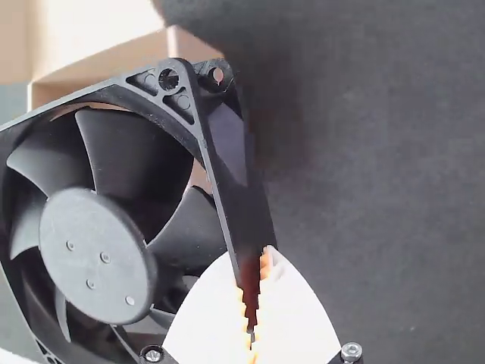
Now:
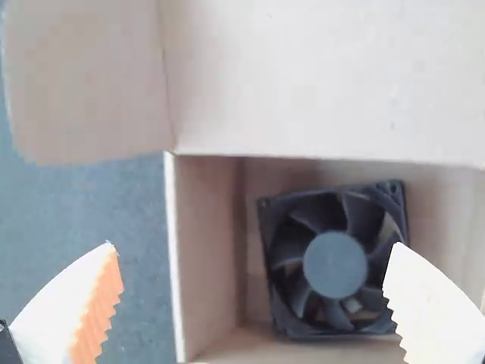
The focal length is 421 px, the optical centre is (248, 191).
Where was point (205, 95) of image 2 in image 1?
[39, 49]
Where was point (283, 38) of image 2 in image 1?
[66, 10]
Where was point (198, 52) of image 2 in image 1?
[36, 30]
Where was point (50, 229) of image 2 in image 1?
out of view
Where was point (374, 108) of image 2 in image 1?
[101, 27]
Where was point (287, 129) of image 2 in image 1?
[69, 52]
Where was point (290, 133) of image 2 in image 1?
[70, 54]
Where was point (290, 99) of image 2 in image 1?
[69, 37]
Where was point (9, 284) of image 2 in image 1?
out of view
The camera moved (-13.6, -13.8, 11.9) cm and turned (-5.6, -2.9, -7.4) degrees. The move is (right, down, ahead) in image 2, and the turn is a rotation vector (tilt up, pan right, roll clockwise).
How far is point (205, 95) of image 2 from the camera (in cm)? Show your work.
In image 1: (39, 49)
Lens distortion: too large to triangulate
Estimated depth ≈ 19.2 cm
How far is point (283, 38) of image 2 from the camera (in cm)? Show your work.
In image 1: (66, 10)
Lens distortion: too large to triangulate
Estimated depth ≈ 17.0 cm
